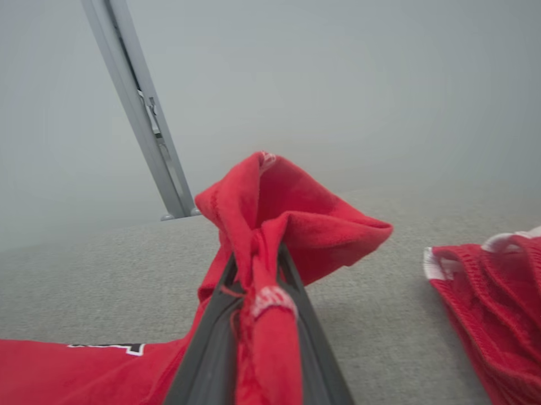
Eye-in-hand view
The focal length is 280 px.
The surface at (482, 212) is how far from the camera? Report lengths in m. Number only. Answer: 0.273
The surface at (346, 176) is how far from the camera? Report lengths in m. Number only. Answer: 0.650
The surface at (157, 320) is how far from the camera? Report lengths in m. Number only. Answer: 0.202
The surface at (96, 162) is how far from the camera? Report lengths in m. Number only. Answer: 0.627
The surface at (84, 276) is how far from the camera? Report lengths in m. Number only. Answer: 0.274
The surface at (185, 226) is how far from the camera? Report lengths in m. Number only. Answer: 0.345
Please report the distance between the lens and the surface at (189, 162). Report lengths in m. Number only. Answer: 0.640
